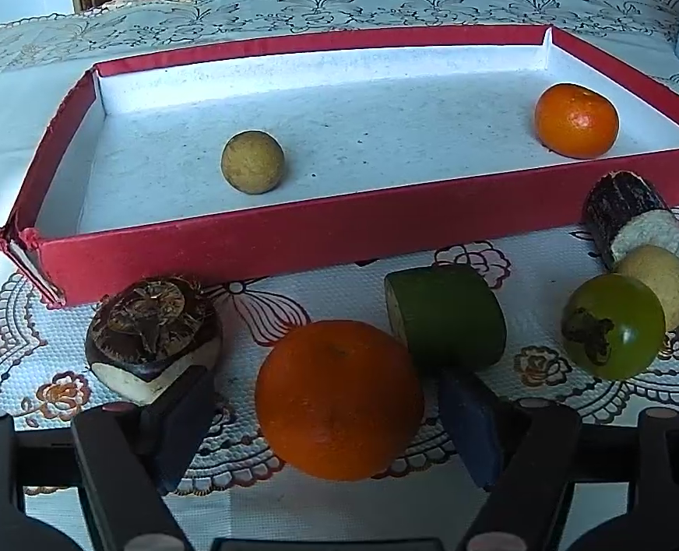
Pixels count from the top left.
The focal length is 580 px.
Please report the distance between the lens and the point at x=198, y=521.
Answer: 0.137 meters
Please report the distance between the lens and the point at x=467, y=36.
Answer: 0.362 meters
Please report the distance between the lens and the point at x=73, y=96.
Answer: 0.278 meters
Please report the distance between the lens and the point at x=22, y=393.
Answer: 0.165 meters
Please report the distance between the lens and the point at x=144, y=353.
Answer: 0.156 meters
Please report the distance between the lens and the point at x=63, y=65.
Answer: 0.415 meters
